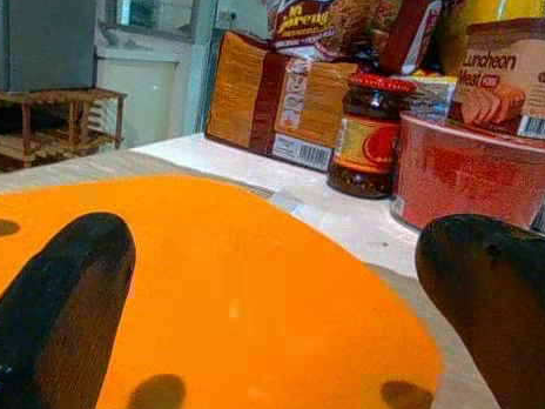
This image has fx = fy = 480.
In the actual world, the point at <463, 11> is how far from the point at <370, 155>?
Measured in 3D, the distance from the point at <463, 11> to the point at <370, 155> is 170 mm.
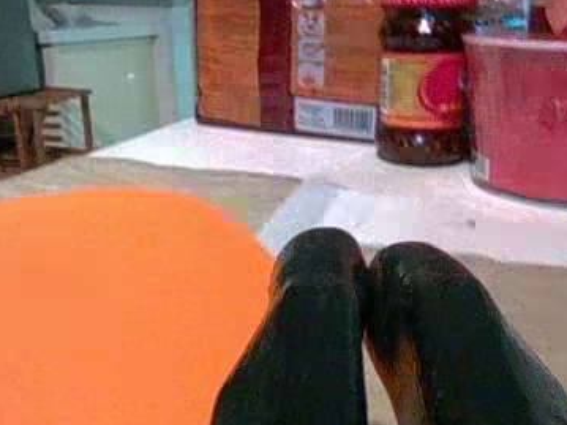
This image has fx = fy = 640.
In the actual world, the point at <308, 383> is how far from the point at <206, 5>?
Measured in 3D, the distance from the point at <308, 383> to the point at <206, 5> is 481 mm.
